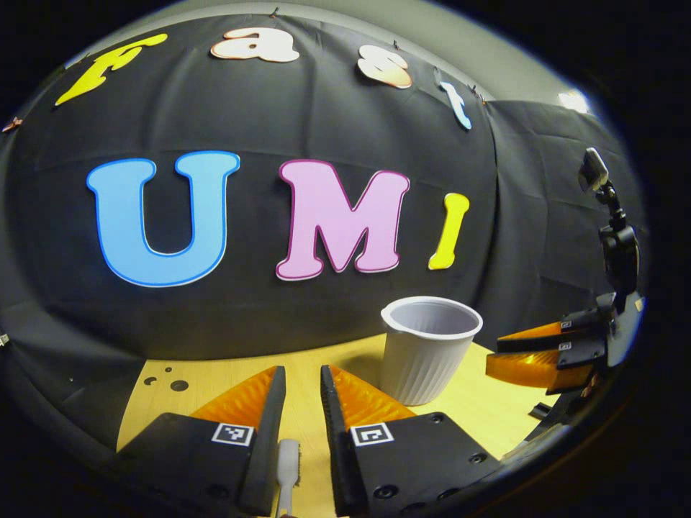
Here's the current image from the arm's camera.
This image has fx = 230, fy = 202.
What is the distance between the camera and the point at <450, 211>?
approximately 71.0cm
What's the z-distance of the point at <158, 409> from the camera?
approximately 26.6cm
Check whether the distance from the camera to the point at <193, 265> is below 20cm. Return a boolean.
false
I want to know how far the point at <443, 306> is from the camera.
approximately 52.0cm
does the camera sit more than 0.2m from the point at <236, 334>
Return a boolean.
true
